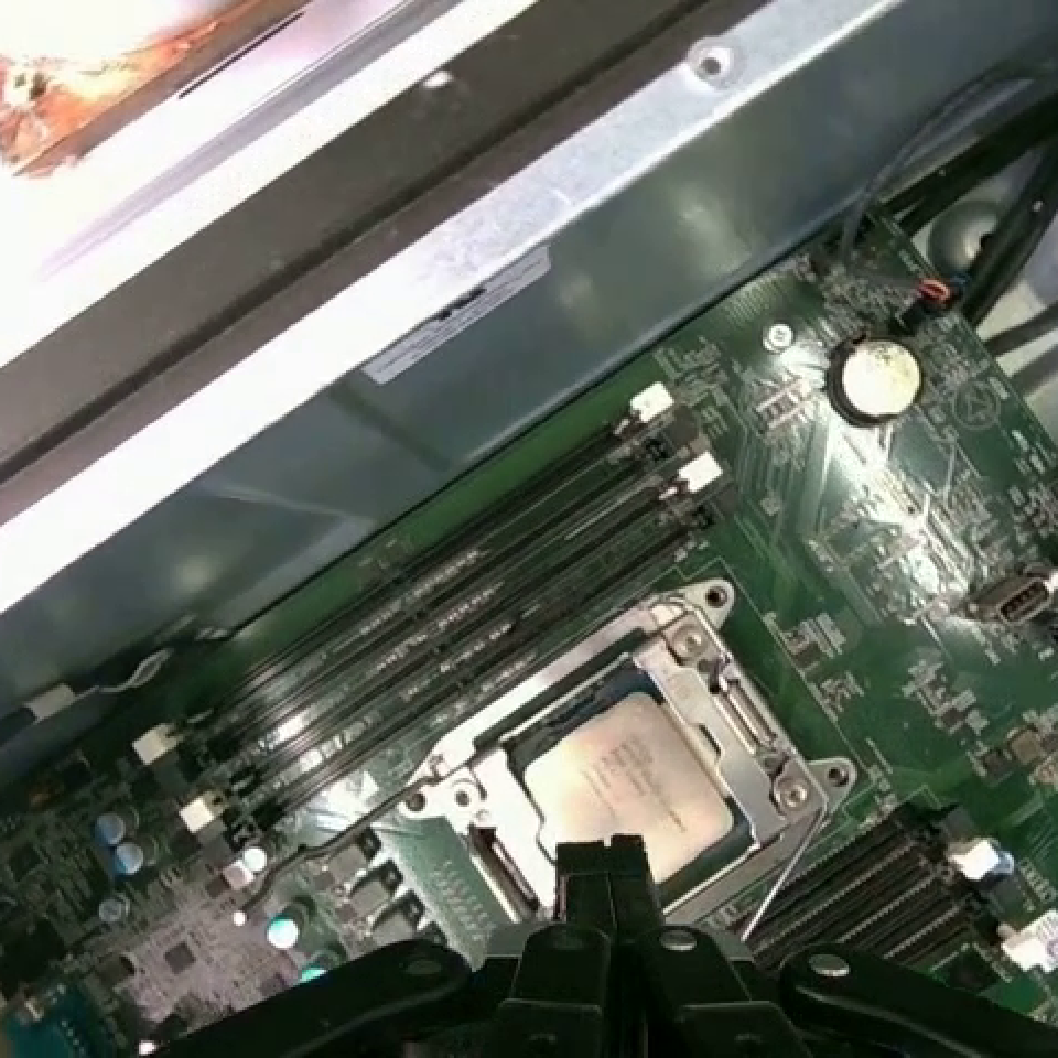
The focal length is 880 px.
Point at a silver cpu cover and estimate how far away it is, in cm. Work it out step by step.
Position in the image: (642, 737)
Opposite edges: (490, 883), (762, 699)
Apparent size = √((762 − 490)² + (883 − 699)²) = 328 px
Real size ≈ 8.3 cm
Depth = focal length × real size / apparent size = 880 × 8.3 / 328 = 22.3 cm
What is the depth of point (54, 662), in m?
0.163
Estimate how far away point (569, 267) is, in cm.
13.1
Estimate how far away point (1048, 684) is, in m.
0.225
